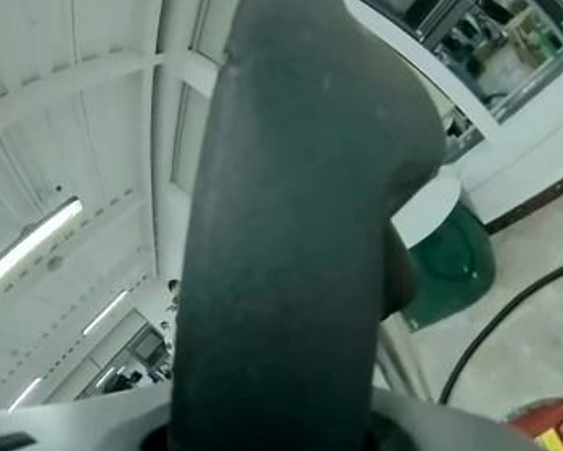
**Question:** Which would the camera see as farther away: the surface at (135,321) or the surface at (135,211)?
**Answer:** surface at (135,321)

**Question:** Which is farther from the spot the photo was taken from, the surface at (486,213) or the surface at (156,211)?
**Answer:** surface at (156,211)

**Question:** Depth of the surface at (147,87) from the viewer in meters? Leave out the unit.
**Answer:** 1.82

**Question:** Quick sanity check: the surface at (121,99) more than 3 m out from the camera? Reply YES or NO.
**Answer:** NO

